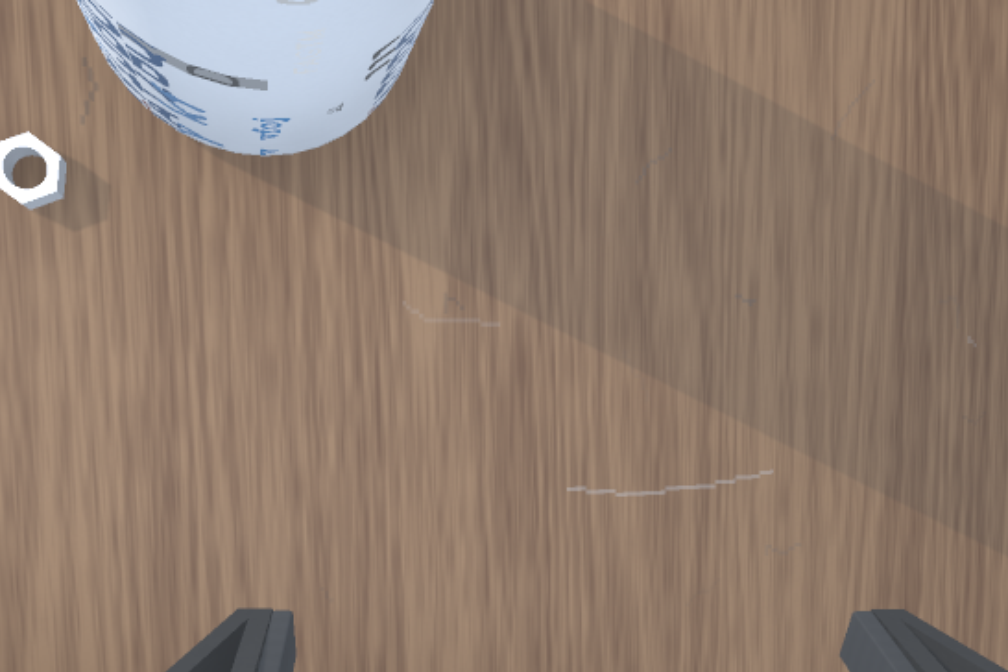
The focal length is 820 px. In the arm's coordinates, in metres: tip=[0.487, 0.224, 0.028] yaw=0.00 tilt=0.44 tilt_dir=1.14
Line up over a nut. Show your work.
Nut: pixel (21, 150)
Going straight down, the gripper lands at: (459, 541)
Gap right in the picture: about -0.072 m
Gap up in the picture: about 0.066 m
Picture right, in the arm's axes = (cos(yaw), sin(yaw)) = (cos(0.00), sin(0.00)) = (1.000, 0.000)
Picture up, in the arm's axes = (-sin(yaw), cos(yaw)) = (0.000, 1.000)
Move = gap right * picture right + gap up * picture up = -0.072 * (1.000, 0.000) + 0.066 * (0.000, 1.000) = (-0.072, 0.066) m
Target = tip + move = (0.487, 0.224) + (-0.072, 0.066) = (0.415, 0.290) m
Distance to move = sqrt((-0.072)^2 + 0.066^2) = 0.098 m
Lined up already (within 0.02 m)? 0.098 >= 0.02, so no
